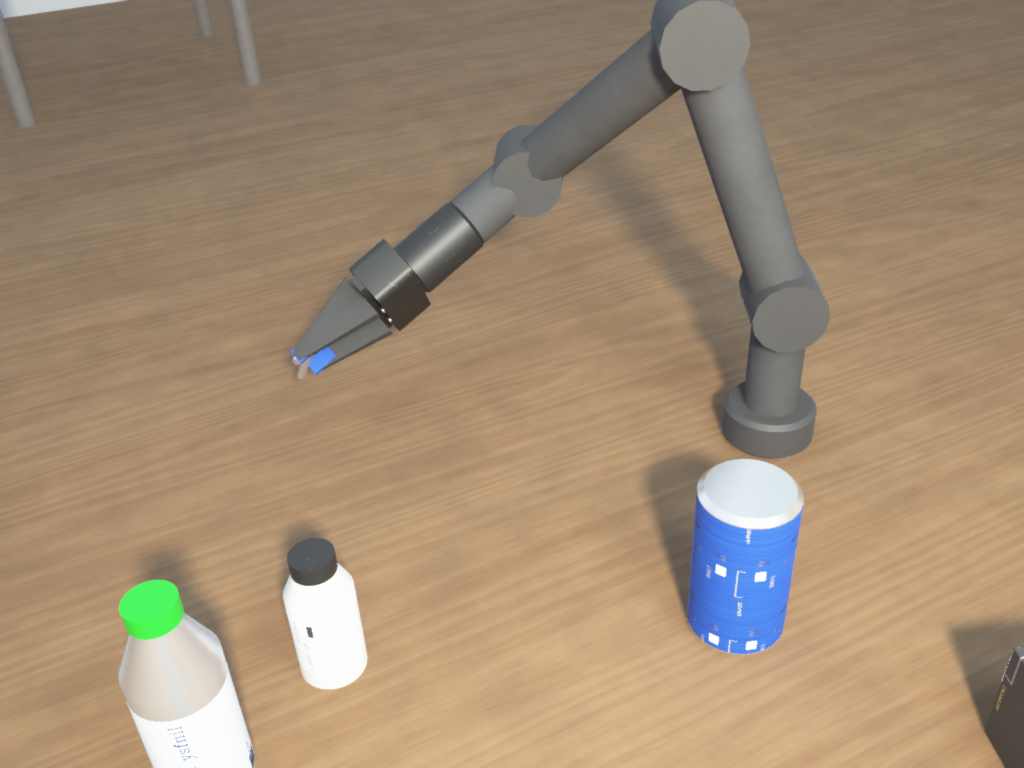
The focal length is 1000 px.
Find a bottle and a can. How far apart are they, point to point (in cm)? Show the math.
Bottle: pixel (323, 616), depth ≈ 62.7 cm
Can: pixel (743, 555), depth ≈ 61.8 cm
Gap in the image plane ≈ 26.5 cm
Depth gap = 62.7 − 61.8 = 0.9 cm
Total distance = √(gap in the image plane² + depth gap²) = √(26.5² + 0.9²) = 26.5 cm
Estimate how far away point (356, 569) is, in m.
0.76
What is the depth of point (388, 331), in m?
0.87
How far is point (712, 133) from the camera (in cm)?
70.1
